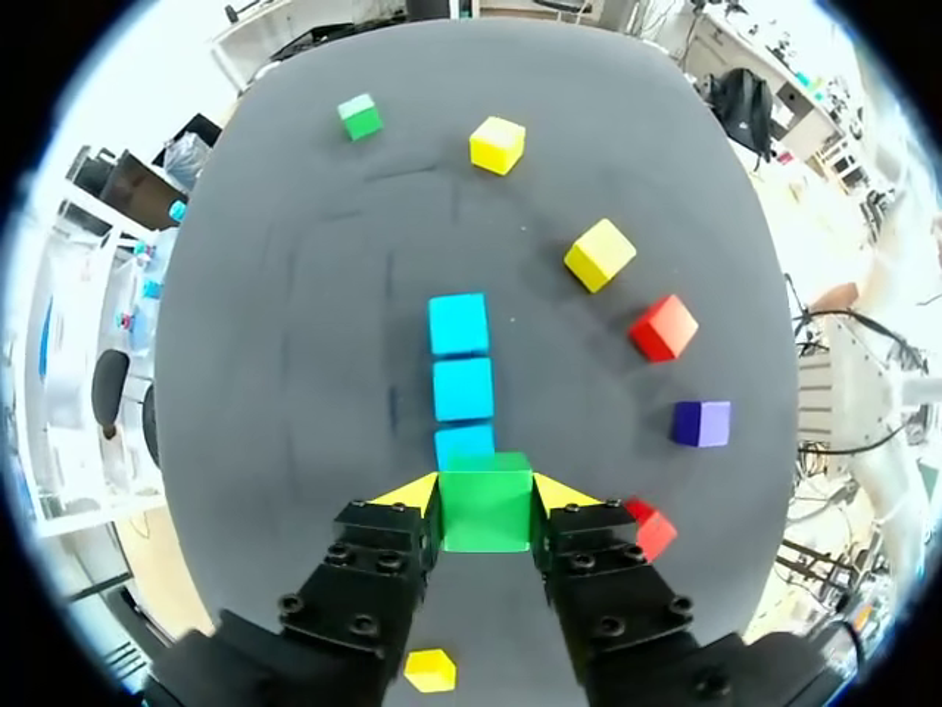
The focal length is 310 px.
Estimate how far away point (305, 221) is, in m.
0.204
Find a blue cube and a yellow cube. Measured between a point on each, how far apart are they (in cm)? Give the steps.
Blue cube: at (462, 383), depth ≈ 16.1 cm
Yellow cube: at (604, 251), depth ≈ 16.9 cm
Difference in the image plane ≈ 11.4 cm
Depth difference = 16.9 − 16.1 = 0.8 cm
Distance = √(difference in the image plane² + depth difference²) = √(11.4² + 0.8²) = 11.4 cm
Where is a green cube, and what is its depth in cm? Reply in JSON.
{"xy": [361, 118], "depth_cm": 19.2}
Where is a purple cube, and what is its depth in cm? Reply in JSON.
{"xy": [701, 423], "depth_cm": 15.9}
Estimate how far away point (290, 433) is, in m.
0.186
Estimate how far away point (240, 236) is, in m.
0.205
